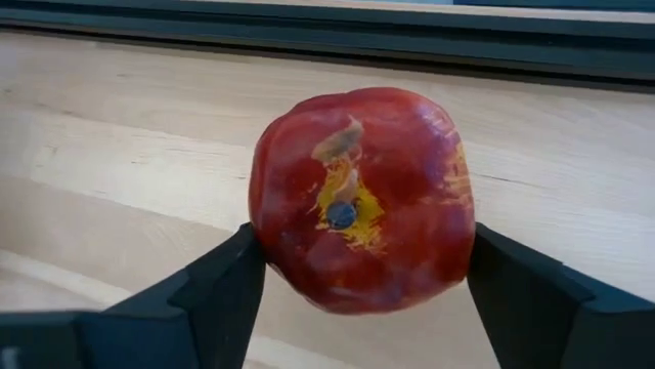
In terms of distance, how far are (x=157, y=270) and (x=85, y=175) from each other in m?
0.080

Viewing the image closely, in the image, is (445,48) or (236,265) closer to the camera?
(236,265)

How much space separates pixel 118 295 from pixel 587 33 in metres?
0.270

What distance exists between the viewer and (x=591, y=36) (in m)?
0.138

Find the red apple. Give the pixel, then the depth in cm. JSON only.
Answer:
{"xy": [357, 209], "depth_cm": 8.4}

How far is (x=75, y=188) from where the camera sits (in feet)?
0.679

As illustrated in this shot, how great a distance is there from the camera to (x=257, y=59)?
0.187 m

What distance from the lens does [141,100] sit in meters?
0.203

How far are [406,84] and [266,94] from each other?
76mm

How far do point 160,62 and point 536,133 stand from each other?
0.698 feet

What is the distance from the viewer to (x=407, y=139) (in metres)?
0.081

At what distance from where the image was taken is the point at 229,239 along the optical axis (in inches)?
3.55

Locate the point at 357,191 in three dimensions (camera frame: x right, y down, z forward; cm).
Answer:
(0.8, 0.2, 8.4)

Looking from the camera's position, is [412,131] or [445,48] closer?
[412,131]

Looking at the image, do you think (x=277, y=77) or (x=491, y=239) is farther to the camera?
(x=277, y=77)

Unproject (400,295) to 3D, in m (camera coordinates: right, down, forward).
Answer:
(0.020, 0.029, 0.087)

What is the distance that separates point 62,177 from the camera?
21.0cm

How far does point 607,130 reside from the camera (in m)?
0.142
